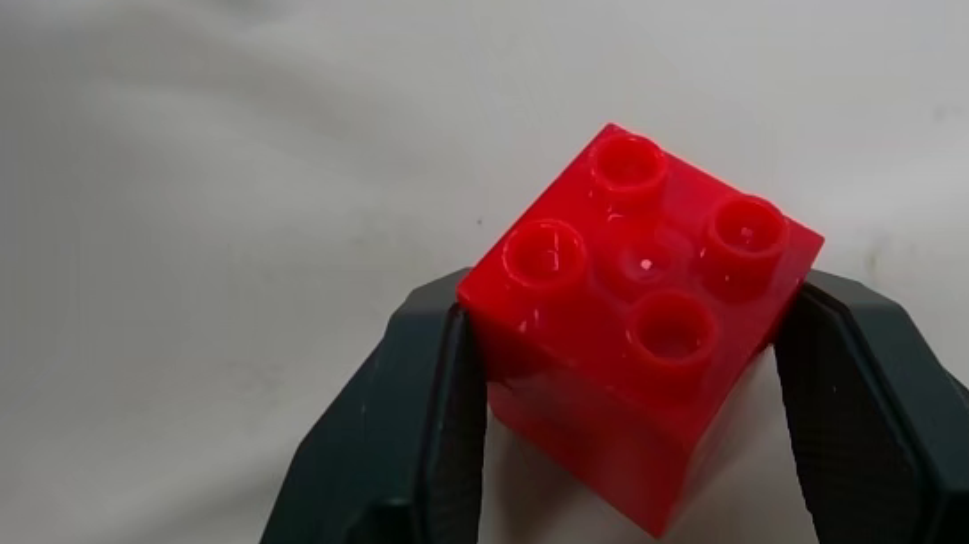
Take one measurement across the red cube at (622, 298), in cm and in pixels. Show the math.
Actual size ≈ 4.3 cm
Opposite edges: (540, 447), (694, 169)
Size in pixels = √((694 - 540)² + (447 - 169)²) = 318 px
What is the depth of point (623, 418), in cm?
7.7
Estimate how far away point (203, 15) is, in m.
0.16
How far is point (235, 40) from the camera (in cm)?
15.6
